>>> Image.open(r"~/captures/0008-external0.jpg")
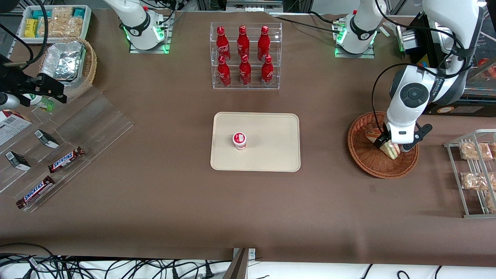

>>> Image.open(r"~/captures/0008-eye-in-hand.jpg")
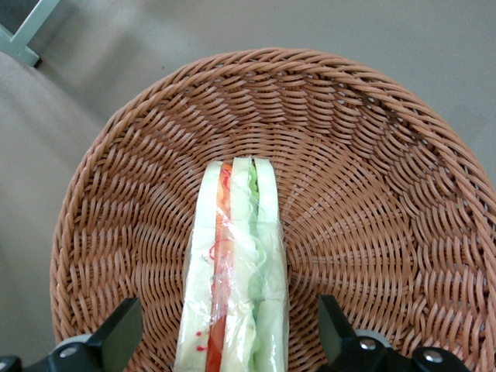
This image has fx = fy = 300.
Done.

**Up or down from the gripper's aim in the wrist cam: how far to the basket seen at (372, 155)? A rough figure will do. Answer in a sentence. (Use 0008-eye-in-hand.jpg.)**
In the gripper's frame, the basket seen at (372, 155) sits relative to its pointing line, up or down, at 0.07 m up.

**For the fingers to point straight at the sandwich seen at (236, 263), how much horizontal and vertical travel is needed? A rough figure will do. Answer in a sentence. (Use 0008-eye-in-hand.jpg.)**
Aligning the claw with the sandwich seen at (236, 263) in the gripper frame takes 0.01 m to the right and 0.02 m up.

